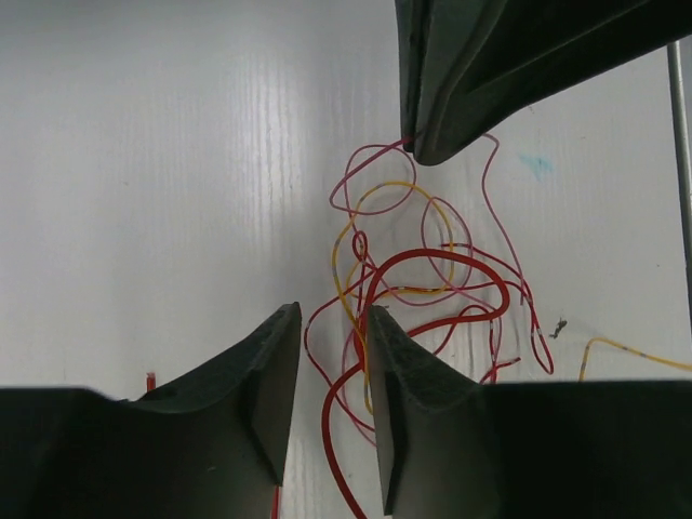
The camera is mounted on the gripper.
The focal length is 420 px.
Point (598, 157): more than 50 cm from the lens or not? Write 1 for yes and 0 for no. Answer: 0
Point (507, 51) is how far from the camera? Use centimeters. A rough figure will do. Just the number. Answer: 9
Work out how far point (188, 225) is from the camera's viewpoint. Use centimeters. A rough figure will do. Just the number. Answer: 21
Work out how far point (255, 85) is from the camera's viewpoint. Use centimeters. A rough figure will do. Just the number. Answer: 21
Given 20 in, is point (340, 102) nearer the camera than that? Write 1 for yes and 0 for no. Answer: 1
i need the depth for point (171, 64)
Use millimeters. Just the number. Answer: 212
